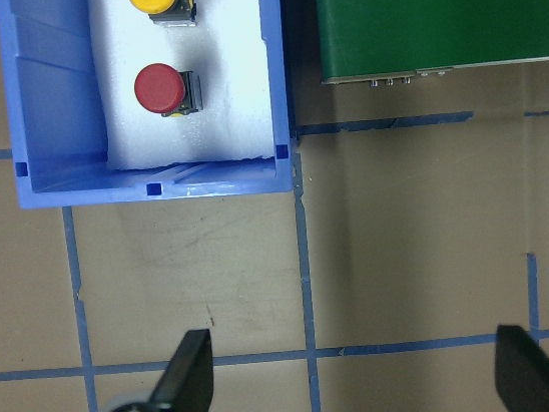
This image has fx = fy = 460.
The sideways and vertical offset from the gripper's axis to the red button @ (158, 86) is 13 centimetres left and 10 centimetres up.
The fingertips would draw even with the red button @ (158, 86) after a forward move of 21 centimetres.
